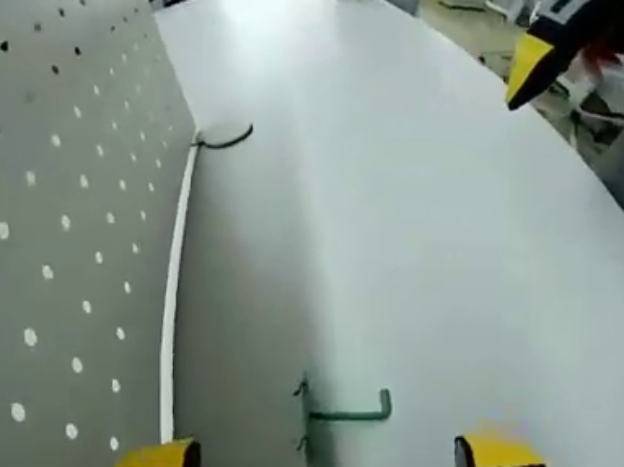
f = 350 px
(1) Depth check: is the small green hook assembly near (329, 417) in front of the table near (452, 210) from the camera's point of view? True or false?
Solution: True.
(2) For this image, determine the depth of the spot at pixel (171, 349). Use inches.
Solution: 7.2
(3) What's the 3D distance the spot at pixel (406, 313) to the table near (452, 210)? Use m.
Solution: 0.086
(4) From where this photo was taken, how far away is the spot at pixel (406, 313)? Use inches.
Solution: 7.1
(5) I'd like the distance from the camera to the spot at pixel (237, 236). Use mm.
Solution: 234
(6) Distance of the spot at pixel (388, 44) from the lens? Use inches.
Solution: 17.5
